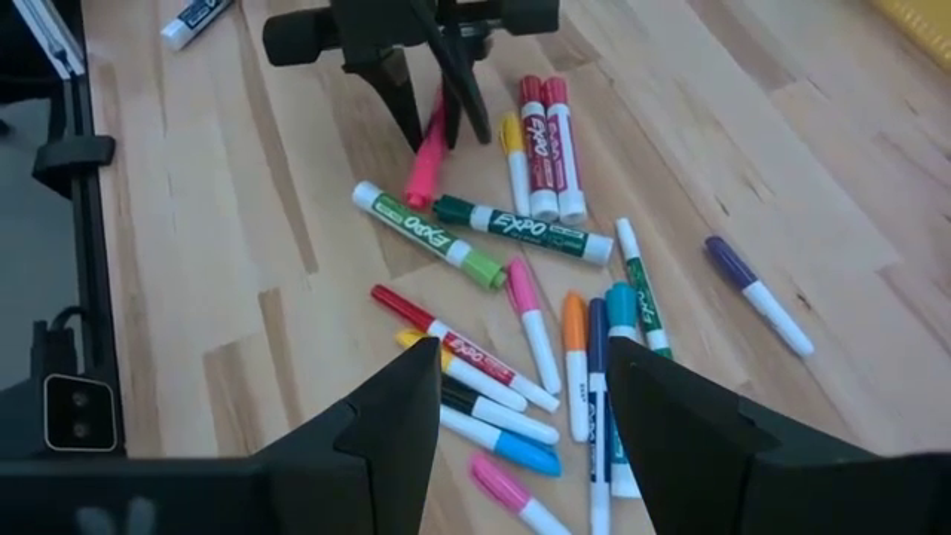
Horizontally in the camera view, the space between the purple marker seen at 731,265 and the green marker seen at 486,272 lies on which side of the purple marker seen at 731,265, left or right?
Answer:
left
Cropping away the lower part of the picture bit by bit, which of the short pink marker seen at 421,186 or the green marker seen at 486,272 is the last to remain?
Answer:
the short pink marker
If the picture were reflected across its vertical centre line, is the purple marker seen at 731,265 then to the left or right of the short pink marker seen at 421,186?
Answer:
left
